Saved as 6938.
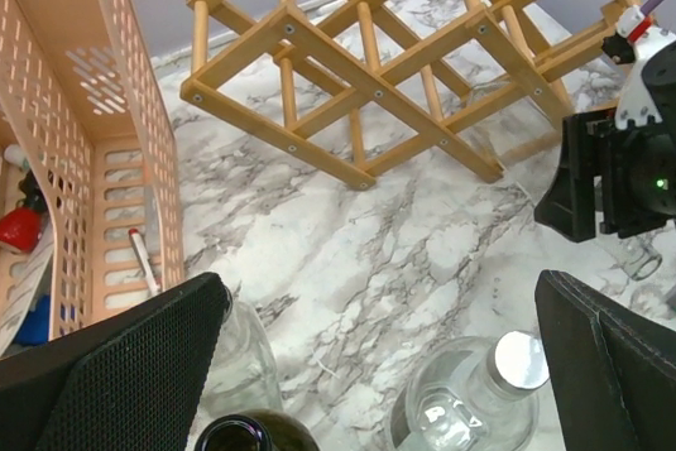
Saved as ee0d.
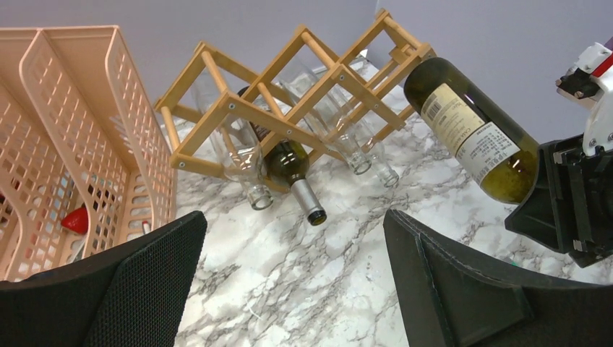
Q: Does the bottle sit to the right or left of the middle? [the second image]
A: right
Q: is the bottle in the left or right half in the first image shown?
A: right
